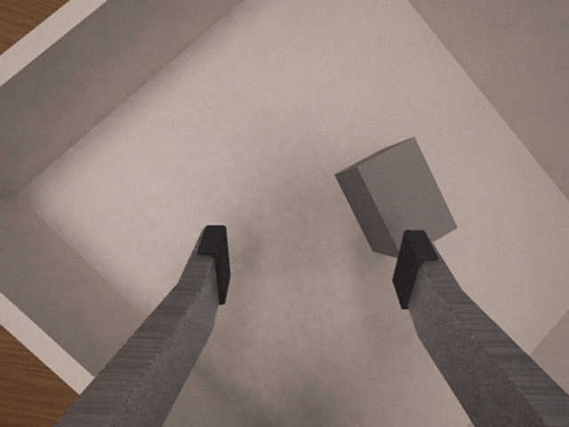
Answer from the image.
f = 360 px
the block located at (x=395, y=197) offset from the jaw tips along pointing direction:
4.7cm
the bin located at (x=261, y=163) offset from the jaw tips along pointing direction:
7.8cm
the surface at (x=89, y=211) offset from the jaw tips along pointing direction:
4.9cm
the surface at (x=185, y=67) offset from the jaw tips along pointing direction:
9.9cm
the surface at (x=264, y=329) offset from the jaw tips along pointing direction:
2.7cm
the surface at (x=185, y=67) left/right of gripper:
Left
